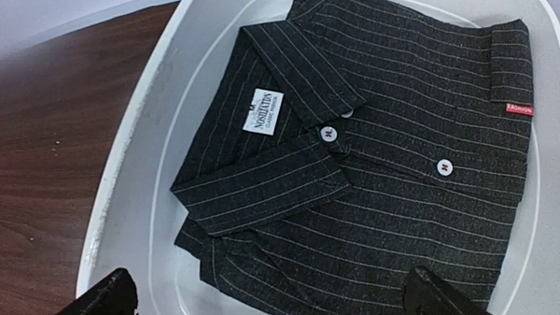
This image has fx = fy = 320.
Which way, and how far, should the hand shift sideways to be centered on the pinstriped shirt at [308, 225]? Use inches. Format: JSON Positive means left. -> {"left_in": -1.0}
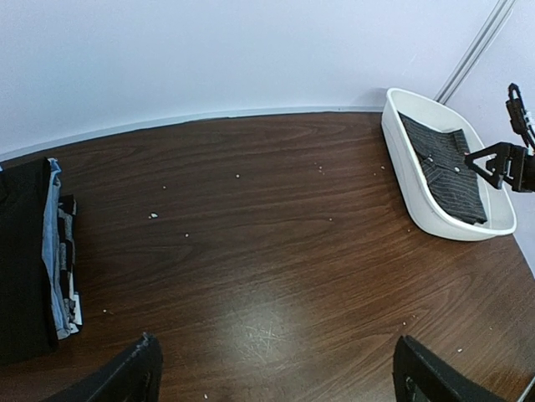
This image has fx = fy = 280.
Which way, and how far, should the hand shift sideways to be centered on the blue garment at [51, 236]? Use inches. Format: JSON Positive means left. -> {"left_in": 9.9}
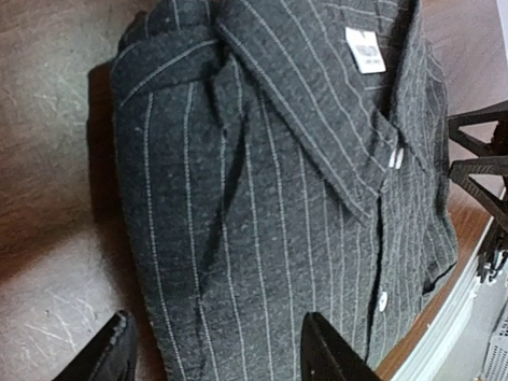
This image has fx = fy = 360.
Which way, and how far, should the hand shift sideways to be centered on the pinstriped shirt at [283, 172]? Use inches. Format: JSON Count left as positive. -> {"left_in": -0.9}
